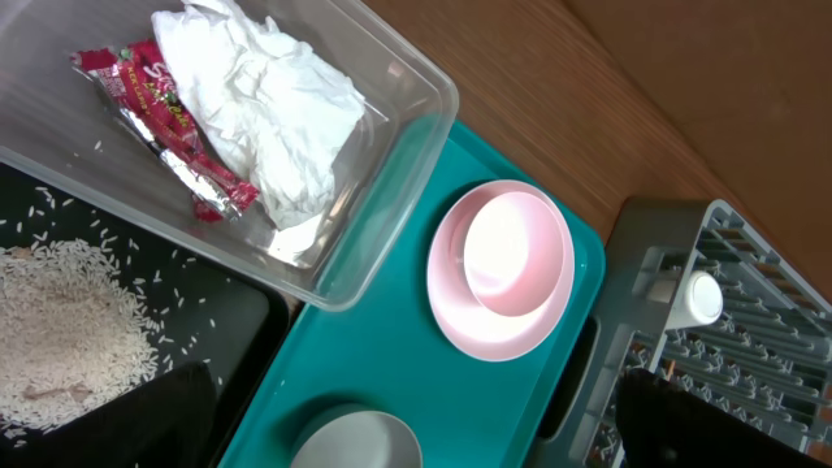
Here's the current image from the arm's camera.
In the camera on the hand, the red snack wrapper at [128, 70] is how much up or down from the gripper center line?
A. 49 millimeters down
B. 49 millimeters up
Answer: B
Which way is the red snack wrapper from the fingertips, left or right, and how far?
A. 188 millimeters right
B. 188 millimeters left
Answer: B
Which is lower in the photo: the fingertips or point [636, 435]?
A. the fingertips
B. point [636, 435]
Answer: B
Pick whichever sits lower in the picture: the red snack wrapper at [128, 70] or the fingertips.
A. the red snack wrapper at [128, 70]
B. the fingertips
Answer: B
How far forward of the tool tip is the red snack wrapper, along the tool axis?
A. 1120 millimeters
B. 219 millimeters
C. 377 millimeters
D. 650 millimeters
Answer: B
